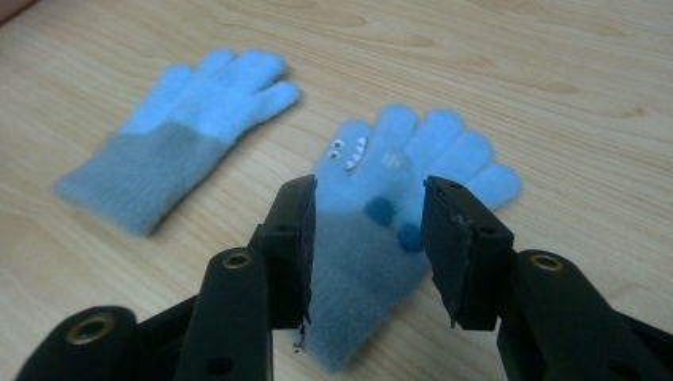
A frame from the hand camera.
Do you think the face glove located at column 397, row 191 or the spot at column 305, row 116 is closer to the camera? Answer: The face glove located at column 397, row 191 is nearer.
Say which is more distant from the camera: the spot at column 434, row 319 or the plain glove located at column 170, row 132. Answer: It would be the plain glove located at column 170, row 132.
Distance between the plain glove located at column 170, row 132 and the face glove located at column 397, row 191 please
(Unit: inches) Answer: That's roughly 4.8 inches.
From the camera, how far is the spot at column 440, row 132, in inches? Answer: Close to 7.1 inches.
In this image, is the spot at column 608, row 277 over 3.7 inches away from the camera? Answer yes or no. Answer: Yes.
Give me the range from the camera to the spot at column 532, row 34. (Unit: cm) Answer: Its depth is about 21.4 centimeters.
